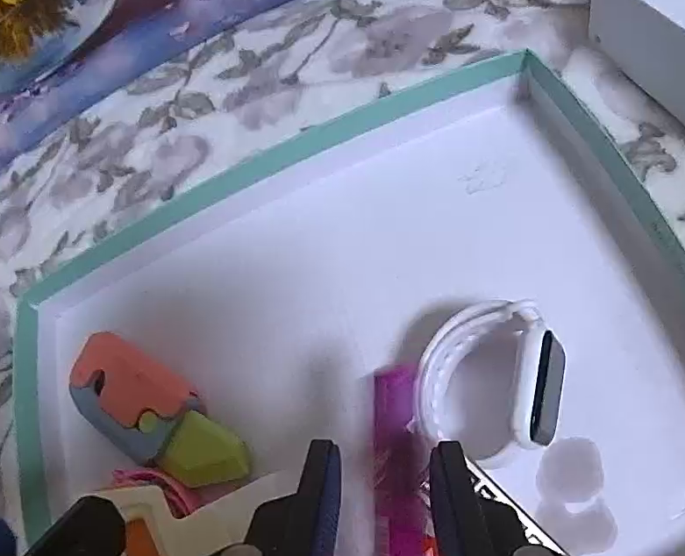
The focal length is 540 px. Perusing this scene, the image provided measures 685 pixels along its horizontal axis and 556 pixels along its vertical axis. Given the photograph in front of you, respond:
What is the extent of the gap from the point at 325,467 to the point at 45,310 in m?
0.238

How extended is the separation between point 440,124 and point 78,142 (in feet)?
0.890

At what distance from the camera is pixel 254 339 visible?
234mm

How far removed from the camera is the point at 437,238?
0.228m

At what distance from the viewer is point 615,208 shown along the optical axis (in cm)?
20.2

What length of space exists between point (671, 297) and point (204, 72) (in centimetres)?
31.3

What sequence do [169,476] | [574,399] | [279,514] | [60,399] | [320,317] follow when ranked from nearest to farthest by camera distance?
[279,514] → [574,399] → [169,476] → [320,317] → [60,399]

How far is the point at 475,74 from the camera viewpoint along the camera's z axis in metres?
0.232

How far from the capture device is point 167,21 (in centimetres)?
34.5

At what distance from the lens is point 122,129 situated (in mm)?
347

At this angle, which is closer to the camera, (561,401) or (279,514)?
(279,514)

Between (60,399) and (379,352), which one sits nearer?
(379,352)

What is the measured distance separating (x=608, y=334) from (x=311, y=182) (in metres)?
0.153

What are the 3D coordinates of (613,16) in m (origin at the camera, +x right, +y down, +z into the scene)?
(0.133, -0.135, 0.224)

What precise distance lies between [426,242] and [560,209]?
6.0 cm

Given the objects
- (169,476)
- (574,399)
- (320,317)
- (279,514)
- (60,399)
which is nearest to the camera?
(279,514)

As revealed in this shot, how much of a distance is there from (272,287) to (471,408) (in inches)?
4.11

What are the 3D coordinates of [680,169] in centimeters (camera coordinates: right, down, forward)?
(15.3, -5.2, 20.8)

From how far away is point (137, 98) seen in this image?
35.9 centimetres

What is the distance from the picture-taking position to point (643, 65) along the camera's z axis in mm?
222

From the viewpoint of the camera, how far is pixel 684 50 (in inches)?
7.48

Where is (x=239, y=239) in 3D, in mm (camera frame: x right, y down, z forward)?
(-50, -19, 260)

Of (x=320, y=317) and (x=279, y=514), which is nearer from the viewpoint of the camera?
(x=279, y=514)
